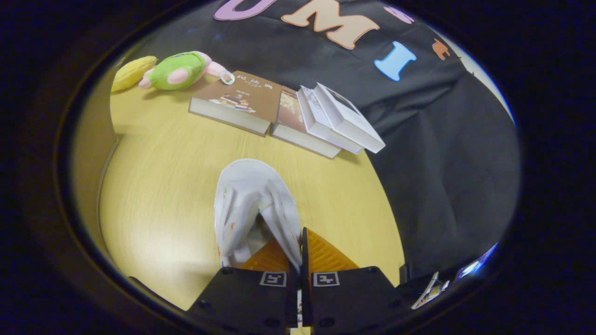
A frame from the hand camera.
The camera sees the surface at (384, 90) at a depth of 0.580 m.
Measured in 3D, the distance from the surface at (384, 90) to the surface at (409, 210) is 0.745 m.
Of the surface at (220, 170) and the surface at (370, 106), the more remote from the camera is the surface at (370, 106).
